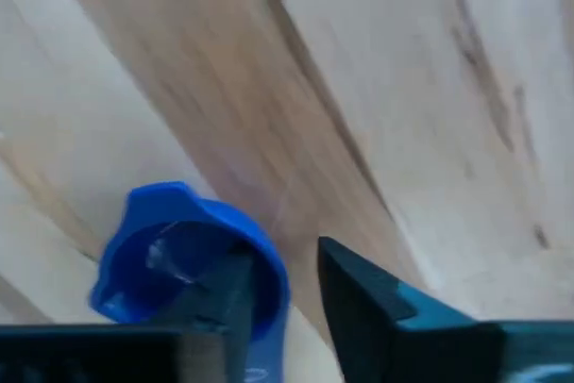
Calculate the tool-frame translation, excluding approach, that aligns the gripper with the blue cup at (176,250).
About 3.5 centimetres left and 0.3 centimetres up.

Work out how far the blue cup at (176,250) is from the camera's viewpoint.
The camera is 10.4 centimetres from the blue cup at (176,250).

